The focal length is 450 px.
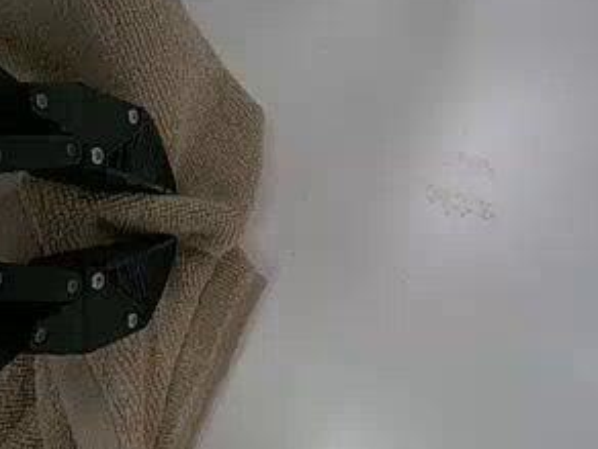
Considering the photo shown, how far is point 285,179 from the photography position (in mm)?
250

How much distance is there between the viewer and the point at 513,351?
0.325 metres

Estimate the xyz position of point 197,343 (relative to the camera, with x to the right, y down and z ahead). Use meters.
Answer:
(-0.048, 0.057, 0.219)

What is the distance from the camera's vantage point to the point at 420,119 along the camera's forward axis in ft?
0.962

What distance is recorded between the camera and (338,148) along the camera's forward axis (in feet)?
0.871

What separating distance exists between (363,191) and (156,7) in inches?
5.90

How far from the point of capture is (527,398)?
0.331 meters

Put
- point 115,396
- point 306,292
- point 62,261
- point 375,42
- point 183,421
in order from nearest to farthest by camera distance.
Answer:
point 62,261 < point 115,396 < point 183,421 < point 306,292 < point 375,42

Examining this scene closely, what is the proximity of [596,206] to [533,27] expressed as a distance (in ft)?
0.542

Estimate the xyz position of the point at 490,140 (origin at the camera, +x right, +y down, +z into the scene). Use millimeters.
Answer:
(143, -63, 322)

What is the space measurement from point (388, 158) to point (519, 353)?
184 mm

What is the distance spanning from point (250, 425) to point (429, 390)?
123 mm

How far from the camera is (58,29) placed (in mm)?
171

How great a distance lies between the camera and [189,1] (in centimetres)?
22.8

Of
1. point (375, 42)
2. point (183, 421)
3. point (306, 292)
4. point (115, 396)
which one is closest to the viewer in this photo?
point (115, 396)

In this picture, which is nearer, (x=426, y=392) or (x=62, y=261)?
(x=62, y=261)

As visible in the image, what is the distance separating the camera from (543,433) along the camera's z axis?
0.337 m

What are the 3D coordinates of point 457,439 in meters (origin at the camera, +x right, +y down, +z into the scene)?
(0.109, 0.147, 0.299)

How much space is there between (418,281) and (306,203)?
0.096 metres

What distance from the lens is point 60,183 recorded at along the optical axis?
165 millimetres

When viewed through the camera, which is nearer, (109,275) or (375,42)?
(109,275)

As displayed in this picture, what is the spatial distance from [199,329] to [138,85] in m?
0.115
